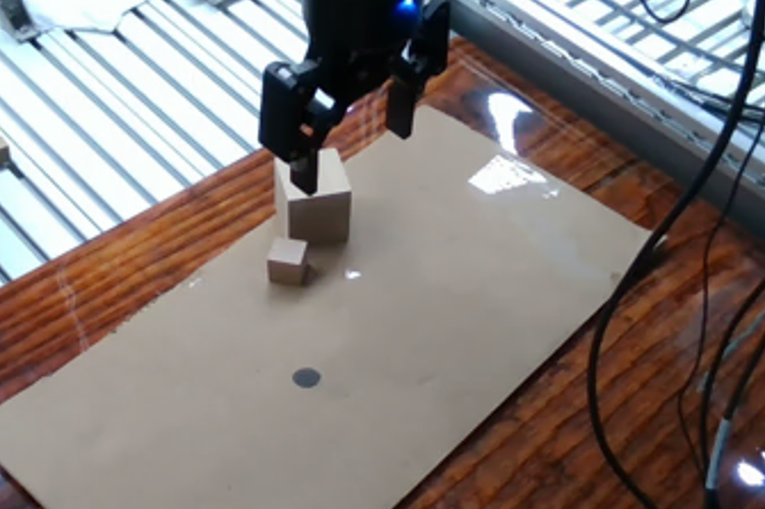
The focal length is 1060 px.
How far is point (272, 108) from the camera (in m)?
0.658
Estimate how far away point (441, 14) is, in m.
0.692
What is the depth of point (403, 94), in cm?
73.6
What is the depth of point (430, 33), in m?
0.705
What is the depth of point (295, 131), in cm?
66.4
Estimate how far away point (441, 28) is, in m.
0.701
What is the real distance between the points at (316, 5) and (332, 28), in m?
0.016
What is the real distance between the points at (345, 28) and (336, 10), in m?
0.012
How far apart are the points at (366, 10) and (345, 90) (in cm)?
6.2
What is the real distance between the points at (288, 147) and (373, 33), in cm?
9.0
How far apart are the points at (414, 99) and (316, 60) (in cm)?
10.8
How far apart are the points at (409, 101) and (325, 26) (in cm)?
12.0
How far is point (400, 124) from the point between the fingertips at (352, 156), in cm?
4.3
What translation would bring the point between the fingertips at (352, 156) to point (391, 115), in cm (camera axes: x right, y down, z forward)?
2.8, -3.2, 1.2
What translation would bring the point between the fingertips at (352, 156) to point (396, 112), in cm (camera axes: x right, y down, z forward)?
3.1, -3.2, 0.7
